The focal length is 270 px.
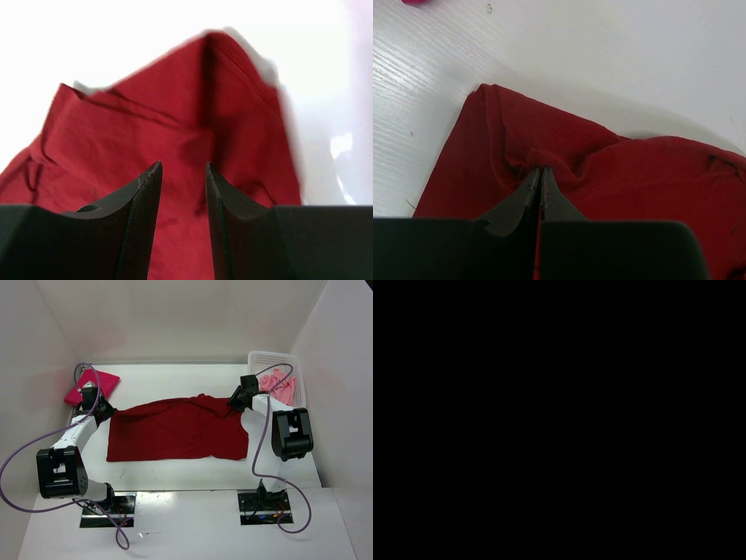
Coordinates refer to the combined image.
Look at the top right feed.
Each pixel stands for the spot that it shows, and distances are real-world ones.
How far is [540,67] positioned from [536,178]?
0.461 feet

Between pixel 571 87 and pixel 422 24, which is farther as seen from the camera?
pixel 571 87

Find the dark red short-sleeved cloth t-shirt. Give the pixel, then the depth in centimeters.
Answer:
(629, 181), 28.0 centimeters

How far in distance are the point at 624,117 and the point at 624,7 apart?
0.353 ft

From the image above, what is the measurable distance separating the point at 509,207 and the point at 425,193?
0.498ft

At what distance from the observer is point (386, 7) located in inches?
7.42

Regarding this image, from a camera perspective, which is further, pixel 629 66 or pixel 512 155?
pixel 629 66

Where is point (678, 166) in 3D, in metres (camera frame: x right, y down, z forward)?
(0.133, 0.030, 0.308)

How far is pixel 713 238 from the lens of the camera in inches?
14.28

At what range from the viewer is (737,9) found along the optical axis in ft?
1.083

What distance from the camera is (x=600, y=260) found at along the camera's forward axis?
0.103ft

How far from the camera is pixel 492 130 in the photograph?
216 mm

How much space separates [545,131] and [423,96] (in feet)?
0.329

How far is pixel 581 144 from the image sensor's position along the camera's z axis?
0.822 feet

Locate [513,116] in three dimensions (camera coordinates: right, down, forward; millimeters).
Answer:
(-38, -19, 221)

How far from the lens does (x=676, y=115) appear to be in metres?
0.313

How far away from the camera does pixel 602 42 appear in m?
0.262

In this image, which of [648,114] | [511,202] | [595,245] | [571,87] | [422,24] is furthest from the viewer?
[648,114]
